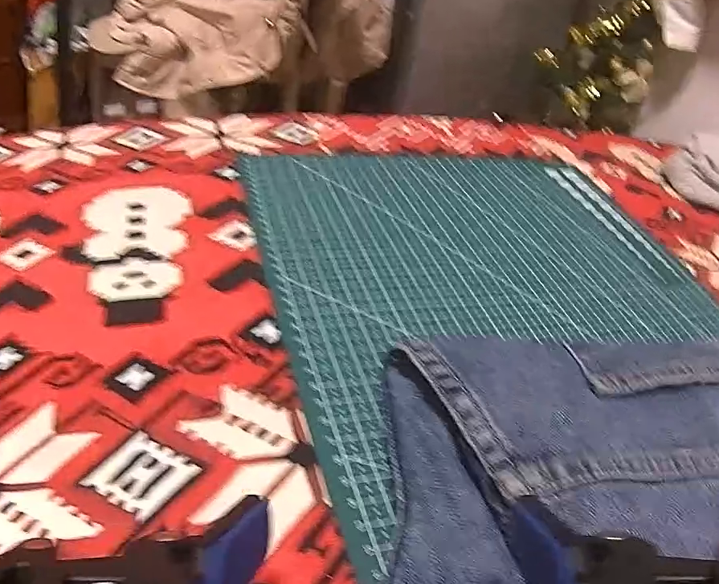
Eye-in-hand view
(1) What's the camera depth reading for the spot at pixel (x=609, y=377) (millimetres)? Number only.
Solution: 223
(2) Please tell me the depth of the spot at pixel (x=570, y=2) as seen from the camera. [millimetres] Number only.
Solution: 1508
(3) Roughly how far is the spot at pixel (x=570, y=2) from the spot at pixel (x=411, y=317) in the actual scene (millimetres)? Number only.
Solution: 1604
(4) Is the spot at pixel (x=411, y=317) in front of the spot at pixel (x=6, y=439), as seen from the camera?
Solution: No
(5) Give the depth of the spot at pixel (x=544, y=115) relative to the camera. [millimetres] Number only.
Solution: 1535
